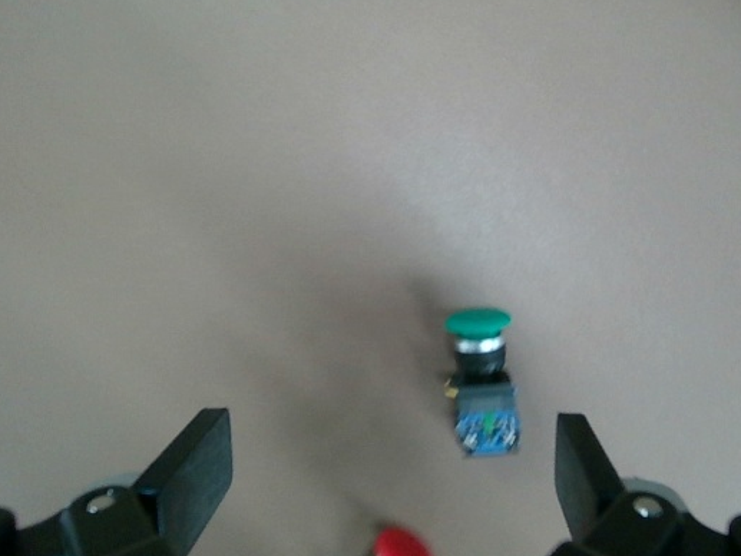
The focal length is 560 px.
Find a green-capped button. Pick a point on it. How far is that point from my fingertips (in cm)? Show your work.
Where the fingertips would meet: pixel (398, 426), depth ≈ 16.4 cm
Green-capped button: pixel (480, 323), depth ≈ 30.3 cm
Ahead = object depth − fingertip depth = 30.3 − 16.4 = 13.9 cm
Right of the fingertips ≈ 3.6 cm
Down from the fingertips ≈ -0.6 cm
Total distance = √(ahead² + right² + down²) = √(13.9² + 3.6² + (-0.6)²) = 14.4 cm
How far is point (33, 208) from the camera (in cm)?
33.5
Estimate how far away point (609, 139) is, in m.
0.332
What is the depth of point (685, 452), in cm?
32.9
